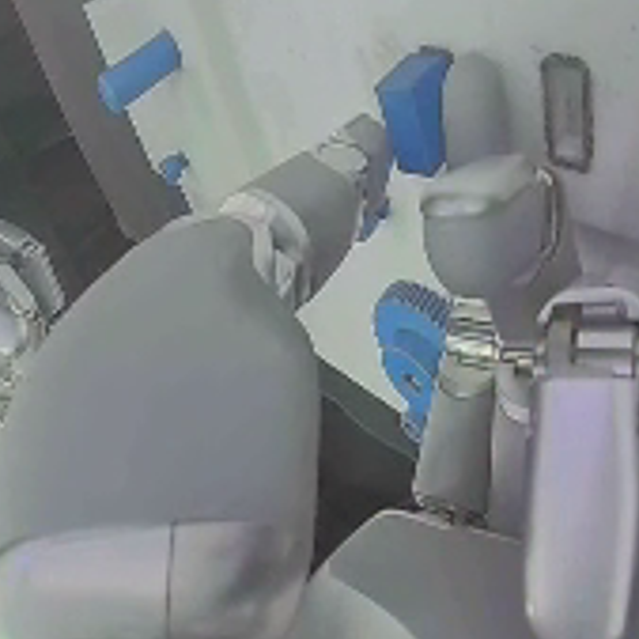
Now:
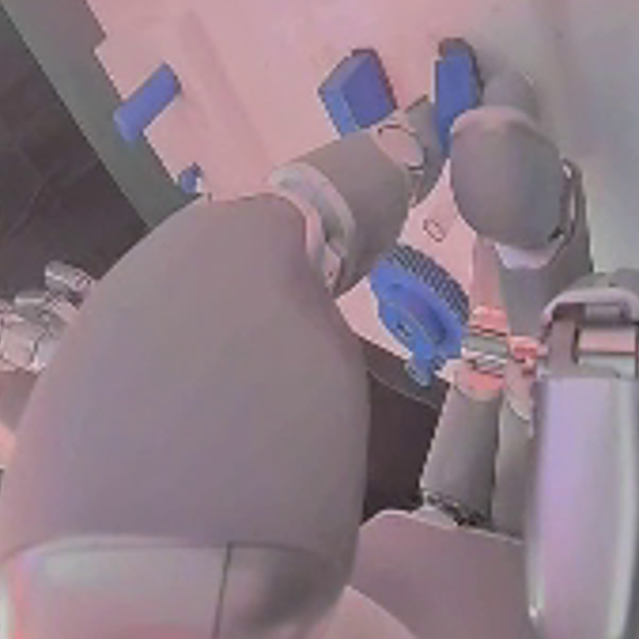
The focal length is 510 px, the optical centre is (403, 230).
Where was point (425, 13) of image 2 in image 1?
[533, 18]
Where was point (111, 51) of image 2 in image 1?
[103, 9]
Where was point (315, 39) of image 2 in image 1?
[371, 28]
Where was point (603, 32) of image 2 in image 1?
out of view
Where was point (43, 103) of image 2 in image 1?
[18, 63]
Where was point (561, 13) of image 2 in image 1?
out of view
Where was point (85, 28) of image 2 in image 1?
out of view
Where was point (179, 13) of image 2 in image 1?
out of view
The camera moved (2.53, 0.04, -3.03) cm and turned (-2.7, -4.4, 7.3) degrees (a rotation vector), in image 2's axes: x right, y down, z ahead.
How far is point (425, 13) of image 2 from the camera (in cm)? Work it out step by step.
Same point in image 1: (533, 18)
Lens distortion: too large to triangulate
Depth ≈ 13.1 cm
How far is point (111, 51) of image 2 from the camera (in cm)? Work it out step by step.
Same point in image 1: (103, 9)
Lens distortion: too large to triangulate
Depth ≈ 29.6 cm
